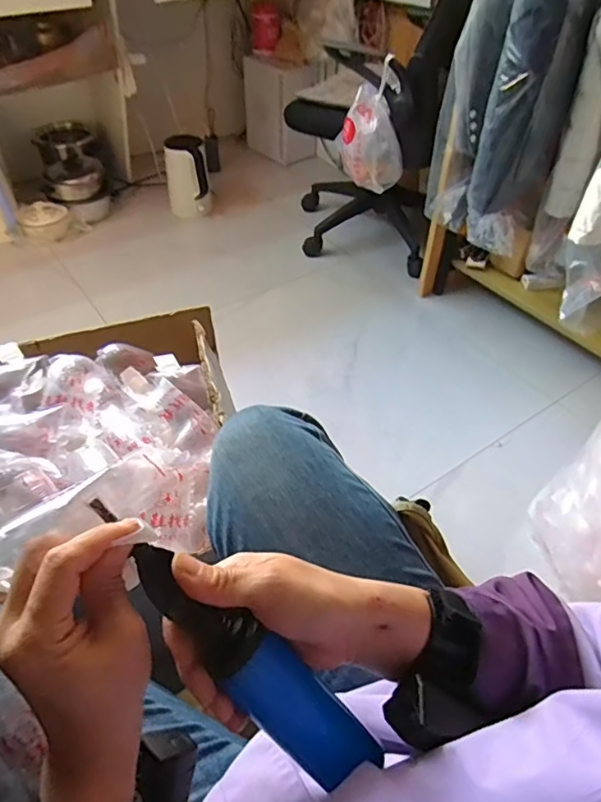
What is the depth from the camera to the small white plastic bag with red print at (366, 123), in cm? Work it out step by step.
Edges: (386, 55), (391, 187)
Physical size parallel to the image plane ≈ 36.1 cm
Size in pixels = √((391 - 386)² + (187 - 55)²) = 132 px
Focal length ≈ 550 px
Depth = focal length · physical size / size in pixels = 550 · 36.1 / 132 = 150.4 cm
